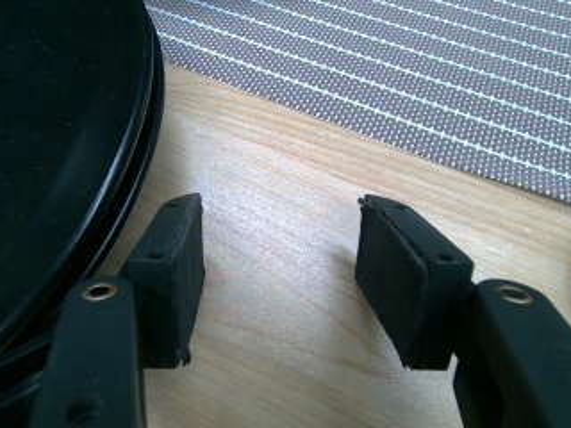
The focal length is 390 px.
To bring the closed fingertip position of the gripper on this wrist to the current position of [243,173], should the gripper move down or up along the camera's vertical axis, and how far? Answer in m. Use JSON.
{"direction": "up", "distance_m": 0.020}

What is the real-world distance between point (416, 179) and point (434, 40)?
2.84 inches

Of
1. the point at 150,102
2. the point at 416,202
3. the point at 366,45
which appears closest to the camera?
the point at 150,102

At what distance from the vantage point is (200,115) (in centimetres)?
13.6

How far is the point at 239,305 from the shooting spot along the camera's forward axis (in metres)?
0.105

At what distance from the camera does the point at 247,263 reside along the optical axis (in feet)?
0.363

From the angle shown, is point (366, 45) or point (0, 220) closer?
point (0, 220)

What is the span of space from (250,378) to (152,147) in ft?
0.206

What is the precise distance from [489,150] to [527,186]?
0.016m

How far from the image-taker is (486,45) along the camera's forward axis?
165 millimetres

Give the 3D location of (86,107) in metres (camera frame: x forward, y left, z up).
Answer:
(0.100, 0.054, 0.029)

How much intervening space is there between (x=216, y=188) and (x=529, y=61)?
0.442ft

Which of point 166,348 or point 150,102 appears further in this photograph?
point 150,102

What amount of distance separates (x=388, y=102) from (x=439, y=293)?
0.094 metres

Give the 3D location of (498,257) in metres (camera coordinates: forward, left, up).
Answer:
(0.118, -0.061, -0.013)

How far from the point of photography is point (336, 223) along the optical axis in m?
0.119

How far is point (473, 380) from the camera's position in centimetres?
6.6

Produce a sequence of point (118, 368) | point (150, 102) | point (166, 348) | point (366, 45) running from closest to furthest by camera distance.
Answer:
point (118, 368) < point (166, 348) < point (150, 102) < point (366, 45)

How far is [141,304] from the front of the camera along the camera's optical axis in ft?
0.220

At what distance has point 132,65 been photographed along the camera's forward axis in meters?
0.096

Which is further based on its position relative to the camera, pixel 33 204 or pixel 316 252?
pixel 316 252

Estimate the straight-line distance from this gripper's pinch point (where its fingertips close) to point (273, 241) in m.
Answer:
0.003

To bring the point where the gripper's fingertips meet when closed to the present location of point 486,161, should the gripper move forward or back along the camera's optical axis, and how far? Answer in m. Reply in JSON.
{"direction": "forward", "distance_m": 0.022}

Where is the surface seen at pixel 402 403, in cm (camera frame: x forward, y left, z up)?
(9.7, -2.8, -4.6)

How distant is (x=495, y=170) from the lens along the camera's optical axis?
0.134m

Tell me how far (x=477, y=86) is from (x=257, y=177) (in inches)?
3.65

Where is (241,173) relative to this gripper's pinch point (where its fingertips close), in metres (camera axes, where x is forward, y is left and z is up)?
(0.012, 0.012, 0.020)
